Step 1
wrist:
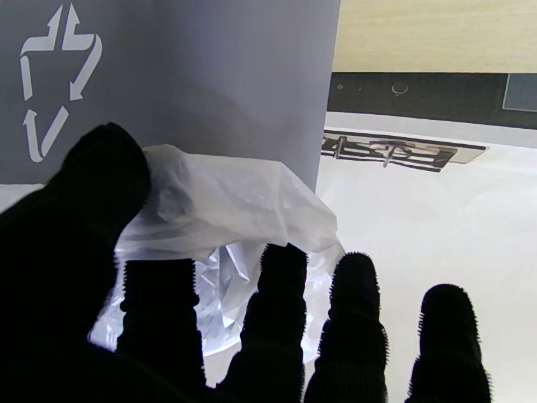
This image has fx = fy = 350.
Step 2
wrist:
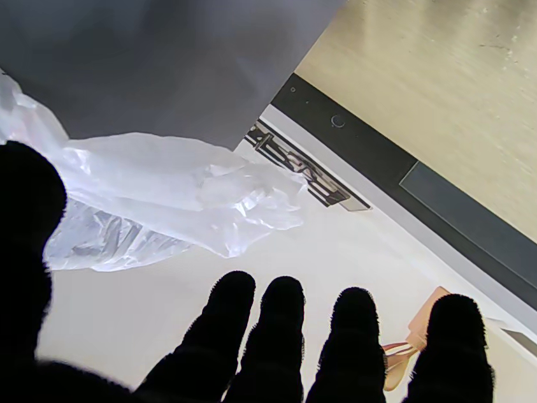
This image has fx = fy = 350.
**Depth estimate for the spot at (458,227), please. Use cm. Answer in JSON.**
{"value_cm": 58.2}

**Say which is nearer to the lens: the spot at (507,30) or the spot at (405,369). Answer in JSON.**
{"value": "spot at (507,30)"}

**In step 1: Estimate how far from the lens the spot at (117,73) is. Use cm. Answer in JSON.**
{"value_cm": 14.1}

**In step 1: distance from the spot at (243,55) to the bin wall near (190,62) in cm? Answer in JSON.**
{"value_cm": 2.3}

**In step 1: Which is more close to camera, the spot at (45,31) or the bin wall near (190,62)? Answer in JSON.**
{"value": "bin wall near (190,62)"}

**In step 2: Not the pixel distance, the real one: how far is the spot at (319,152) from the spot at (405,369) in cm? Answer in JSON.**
{"value_cm": 35.6}

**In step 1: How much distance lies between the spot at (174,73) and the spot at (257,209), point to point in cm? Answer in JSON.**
{"value_cm": 6.7}

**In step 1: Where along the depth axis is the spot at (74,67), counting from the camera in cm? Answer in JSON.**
{"value_cm": 15.0}

